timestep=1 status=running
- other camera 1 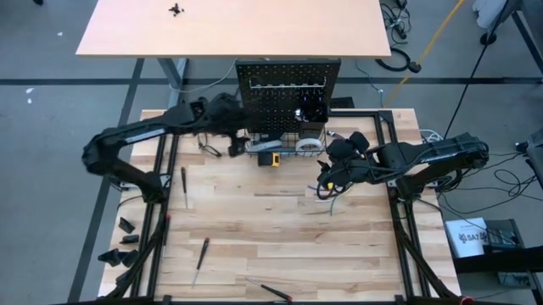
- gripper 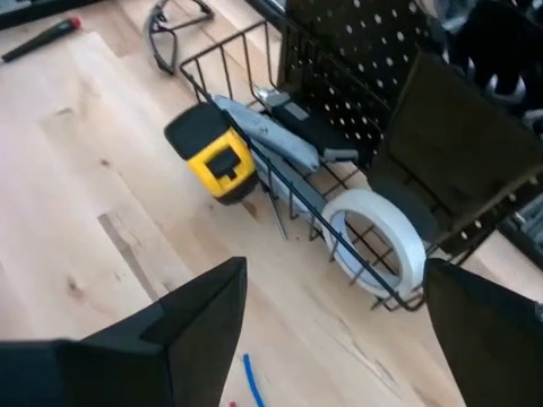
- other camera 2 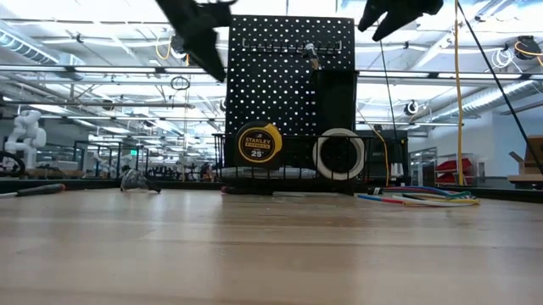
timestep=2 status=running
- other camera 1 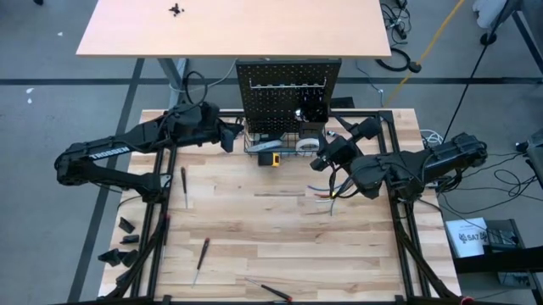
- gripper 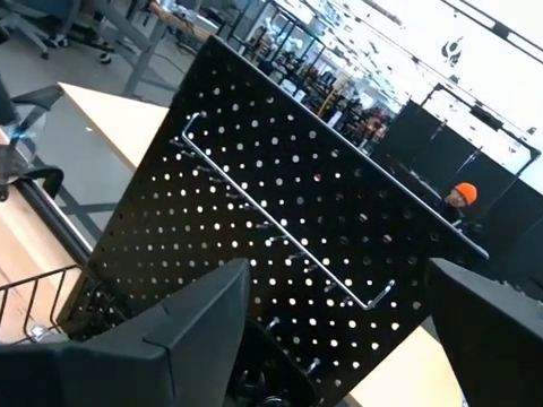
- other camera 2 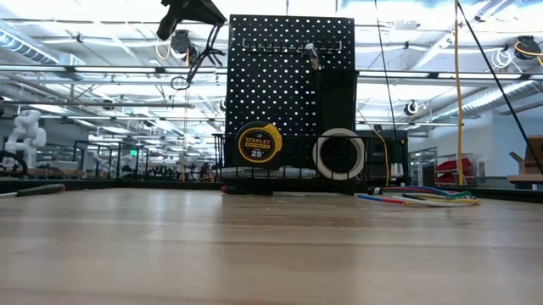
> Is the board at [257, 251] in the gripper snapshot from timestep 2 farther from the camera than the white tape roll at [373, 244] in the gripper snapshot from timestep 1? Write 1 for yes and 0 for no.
0
